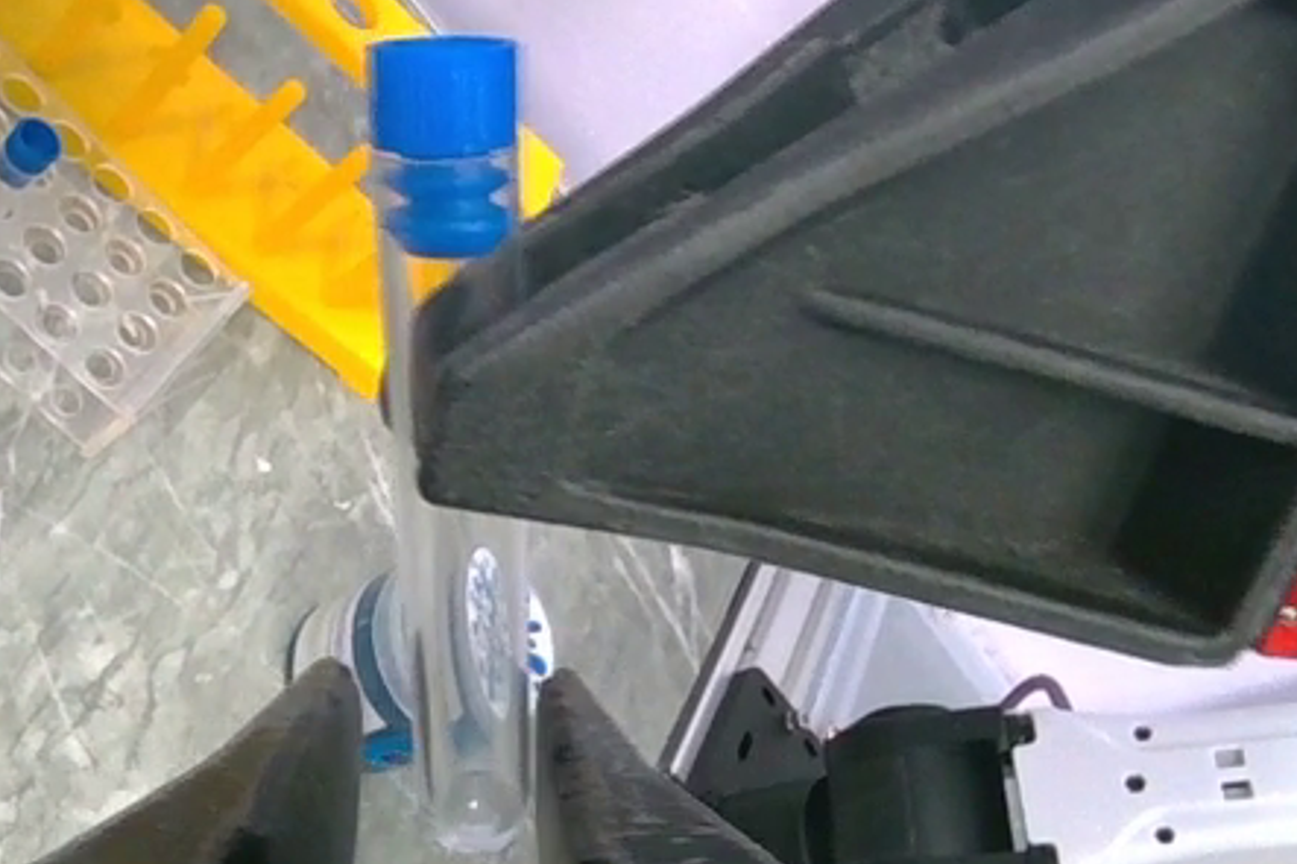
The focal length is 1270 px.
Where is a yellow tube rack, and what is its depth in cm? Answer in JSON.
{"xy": [270, 203], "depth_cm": 48.5}
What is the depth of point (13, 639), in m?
0.375
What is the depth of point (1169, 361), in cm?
11.9
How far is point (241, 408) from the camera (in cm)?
46.2
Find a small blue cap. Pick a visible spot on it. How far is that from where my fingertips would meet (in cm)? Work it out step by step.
Where the fingertips would meet: at (445, 689), depth: about 14.9 cm
Small blue cap: at (443, 77), depth: about 10.0 cm
Forward = object depth - fingertip depth = 10.0 - 14.9 = -4.9 cm
Right of the fingertips: about 0.2 cm
Down from the fingertips: about -5.4 cm
Total distance = sqrt(forward^2 + right^2 + down^2) = sqrt((-4.9)^2 + 0.2^2 + (-5.4)^2) = 7.3 cm
